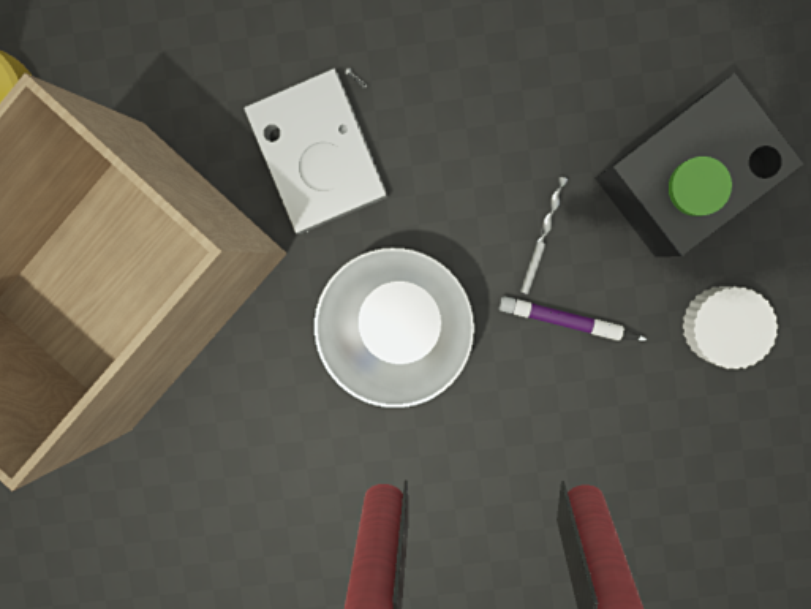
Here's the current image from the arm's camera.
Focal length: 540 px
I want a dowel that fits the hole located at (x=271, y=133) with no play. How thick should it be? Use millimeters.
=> 12
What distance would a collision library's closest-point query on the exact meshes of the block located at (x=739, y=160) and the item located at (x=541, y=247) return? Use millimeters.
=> 19
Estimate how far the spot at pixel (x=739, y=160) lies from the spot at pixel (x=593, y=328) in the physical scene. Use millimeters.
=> 133
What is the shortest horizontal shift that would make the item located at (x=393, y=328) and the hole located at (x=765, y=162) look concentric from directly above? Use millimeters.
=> 242
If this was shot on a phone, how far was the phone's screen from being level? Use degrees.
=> 8
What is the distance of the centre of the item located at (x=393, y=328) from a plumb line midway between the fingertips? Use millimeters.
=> 53
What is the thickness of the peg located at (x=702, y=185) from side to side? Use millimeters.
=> 34
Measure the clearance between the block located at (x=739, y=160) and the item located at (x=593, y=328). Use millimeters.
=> 52
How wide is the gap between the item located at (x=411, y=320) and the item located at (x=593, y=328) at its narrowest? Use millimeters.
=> 27
